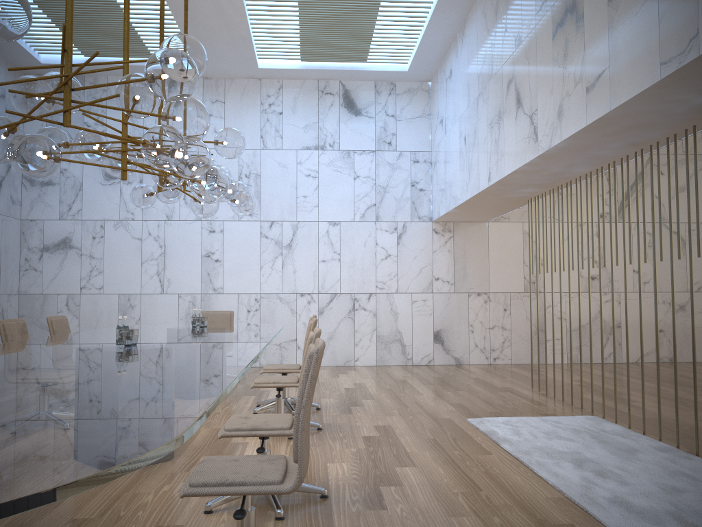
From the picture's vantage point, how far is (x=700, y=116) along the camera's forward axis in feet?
14.7

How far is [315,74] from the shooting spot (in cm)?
1043

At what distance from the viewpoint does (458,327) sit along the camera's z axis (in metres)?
10.6

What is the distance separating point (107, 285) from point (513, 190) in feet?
22.3

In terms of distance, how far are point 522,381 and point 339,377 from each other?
8.57ft

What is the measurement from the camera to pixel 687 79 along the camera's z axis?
3710mm

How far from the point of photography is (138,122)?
1045cm

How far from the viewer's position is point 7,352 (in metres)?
3.95

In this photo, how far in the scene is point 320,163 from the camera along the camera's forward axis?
10.6 m

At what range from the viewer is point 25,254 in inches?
402

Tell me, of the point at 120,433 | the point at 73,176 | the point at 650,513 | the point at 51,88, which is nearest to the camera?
the point at 120,433

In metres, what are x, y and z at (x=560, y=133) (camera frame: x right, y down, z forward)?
(1.79, -1.11, 5.21)

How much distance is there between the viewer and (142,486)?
3.83m

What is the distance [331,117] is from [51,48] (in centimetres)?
461

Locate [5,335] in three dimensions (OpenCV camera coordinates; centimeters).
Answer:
(-307, 64, 540)

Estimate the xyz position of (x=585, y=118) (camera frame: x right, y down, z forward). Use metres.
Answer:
(1.83, -1.13, 4.73)

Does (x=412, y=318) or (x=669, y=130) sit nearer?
(x=669, y=130)

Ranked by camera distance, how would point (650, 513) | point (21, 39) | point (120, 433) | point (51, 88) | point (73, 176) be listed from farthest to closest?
point (73, 176) > point (21, 39) > point (51, 88) > point (650, 513) > point (120, 433)

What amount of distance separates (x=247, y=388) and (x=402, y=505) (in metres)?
4.75

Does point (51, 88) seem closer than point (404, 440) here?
Yes

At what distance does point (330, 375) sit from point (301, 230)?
8.79ft

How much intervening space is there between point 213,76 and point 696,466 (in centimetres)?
917

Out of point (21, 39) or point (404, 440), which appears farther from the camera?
point (21, 39)
